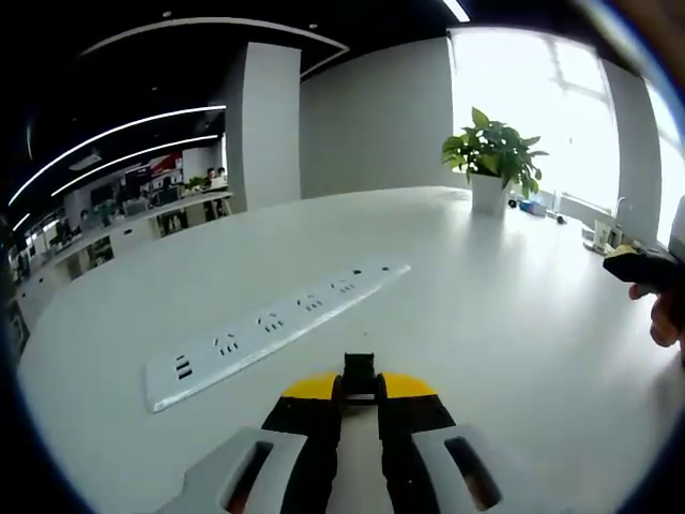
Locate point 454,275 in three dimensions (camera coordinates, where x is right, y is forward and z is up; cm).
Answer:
(12.3, 25.6, -0.8)

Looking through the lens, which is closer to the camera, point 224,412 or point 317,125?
point 224,412

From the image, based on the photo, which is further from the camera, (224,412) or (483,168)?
(483,168)

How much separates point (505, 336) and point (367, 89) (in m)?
2.88

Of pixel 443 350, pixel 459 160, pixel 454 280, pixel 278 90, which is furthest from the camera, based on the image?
pixel 278 90

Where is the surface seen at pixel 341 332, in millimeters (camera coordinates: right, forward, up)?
(-8, 174, -49)

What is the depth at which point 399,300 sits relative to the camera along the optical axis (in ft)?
0.70

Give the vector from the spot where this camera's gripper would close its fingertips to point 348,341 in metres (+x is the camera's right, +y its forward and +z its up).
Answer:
(-0.001, 0.040, -0.003)

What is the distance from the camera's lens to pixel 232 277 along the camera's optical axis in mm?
256

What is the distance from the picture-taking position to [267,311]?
0.20 metres

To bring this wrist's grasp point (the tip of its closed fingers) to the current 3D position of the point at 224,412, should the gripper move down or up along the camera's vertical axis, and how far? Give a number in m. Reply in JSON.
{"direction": "down", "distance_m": 0.036}

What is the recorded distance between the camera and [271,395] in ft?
0.39

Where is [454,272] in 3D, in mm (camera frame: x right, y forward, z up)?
(126, 263, -4)

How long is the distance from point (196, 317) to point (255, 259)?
138mm

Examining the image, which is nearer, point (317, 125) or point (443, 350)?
point (443, 350)

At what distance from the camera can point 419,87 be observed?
1.71m

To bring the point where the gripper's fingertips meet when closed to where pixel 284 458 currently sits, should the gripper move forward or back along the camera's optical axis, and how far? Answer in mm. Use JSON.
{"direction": "back", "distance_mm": 80}

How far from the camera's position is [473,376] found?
0.12 meters

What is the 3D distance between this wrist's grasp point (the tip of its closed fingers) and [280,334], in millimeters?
71

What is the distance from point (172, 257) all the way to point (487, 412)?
493 mm

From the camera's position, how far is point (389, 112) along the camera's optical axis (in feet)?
6.71

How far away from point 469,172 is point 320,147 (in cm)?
272.0

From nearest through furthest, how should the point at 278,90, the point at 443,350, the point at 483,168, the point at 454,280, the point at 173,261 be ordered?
1. the point at 443,350
2. the point at 454,280
3. the point at 173,261
4. the point at 483,168
5. the point at 278,90

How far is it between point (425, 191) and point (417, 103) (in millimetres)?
1526

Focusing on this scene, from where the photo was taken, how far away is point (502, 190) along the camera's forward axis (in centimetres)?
57.5

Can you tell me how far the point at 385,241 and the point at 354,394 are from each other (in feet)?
0.91

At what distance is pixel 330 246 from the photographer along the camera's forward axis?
1.127 feet
